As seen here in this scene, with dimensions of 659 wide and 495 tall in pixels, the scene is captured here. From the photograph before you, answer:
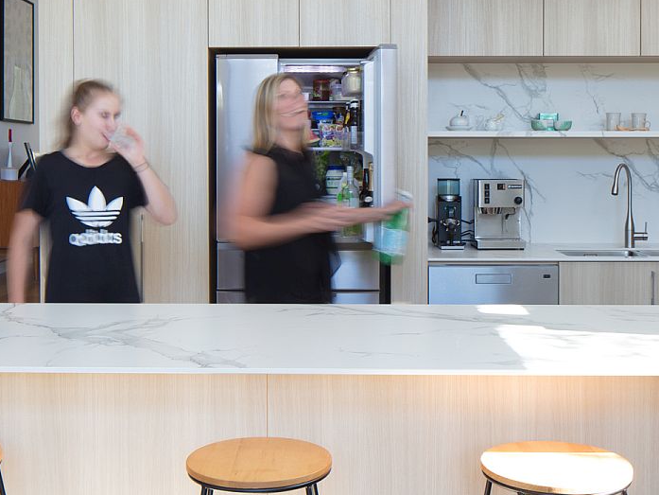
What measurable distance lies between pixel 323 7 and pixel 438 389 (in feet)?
7.66

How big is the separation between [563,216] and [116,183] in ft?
9.17

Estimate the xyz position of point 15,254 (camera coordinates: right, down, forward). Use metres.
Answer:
(-1.00, 0.02, 2.70)

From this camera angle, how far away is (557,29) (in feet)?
13.8

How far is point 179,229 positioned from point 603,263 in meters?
1.99

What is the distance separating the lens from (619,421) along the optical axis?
204 centimetres

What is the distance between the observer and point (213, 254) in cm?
395

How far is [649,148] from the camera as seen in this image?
15.2ft

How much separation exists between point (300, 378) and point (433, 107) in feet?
9.38

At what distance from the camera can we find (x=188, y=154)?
3878mm

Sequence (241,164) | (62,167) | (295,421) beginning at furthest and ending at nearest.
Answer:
(241,164) > (62,167) > (295,421)

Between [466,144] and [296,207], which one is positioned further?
[466,144]

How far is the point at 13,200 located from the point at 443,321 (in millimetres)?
4545

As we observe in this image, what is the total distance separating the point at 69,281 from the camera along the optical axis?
2678 mm

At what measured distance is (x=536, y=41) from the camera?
4.22 metres

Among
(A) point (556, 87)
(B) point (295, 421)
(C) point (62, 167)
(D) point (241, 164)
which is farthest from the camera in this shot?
(A) point (556, 87)

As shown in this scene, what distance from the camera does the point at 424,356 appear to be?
1.91m

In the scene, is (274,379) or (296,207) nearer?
(274,379)

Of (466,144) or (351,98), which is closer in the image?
(351,98)

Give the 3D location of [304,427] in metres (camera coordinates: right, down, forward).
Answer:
(-0.06, 0.42, 2.04)

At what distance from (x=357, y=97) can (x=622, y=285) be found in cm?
154

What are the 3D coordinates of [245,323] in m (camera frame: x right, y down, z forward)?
(-0.22, 0.20, 2.27)

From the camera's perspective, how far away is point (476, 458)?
205 cm
